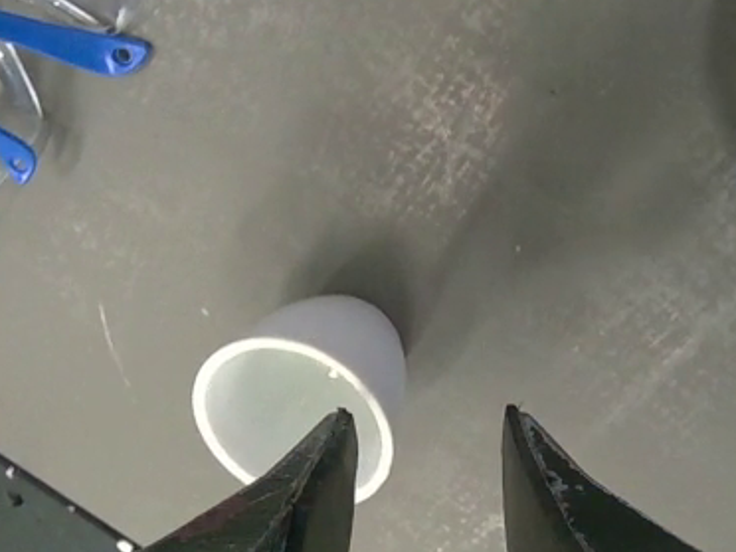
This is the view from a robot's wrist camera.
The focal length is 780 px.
Q1. i need the depth for pixel column 640, row 70
No need to be exact.
A1. 150 mm

Q2. Calculate the distance from pixel column 509, row 264 to pixel column 16, row 473. No need to be exact.
A2. 184 mm

Q3. Please tell me the depth of pixel column 147, row 535 as seen from the camera. No need to be exact.
A3. 258 mm

Q4. Is pixel column 626, row 307 in front of pixel column 16, row 473, as seen from the camera?
A4. yep

Q5. Guess how far pixel column 525, row 272 is from the lens. No need to be exact.
A5. 176 mm

Q6. What is the Euclidean distance between pixel column 525, row 272 and pixel column 147, row 535? No need to be exact.
A6. 161 mm

Q7. Can you tell how far pixel column 408, row 84 is from the camera? No need to be exact.
A7. 166 mm

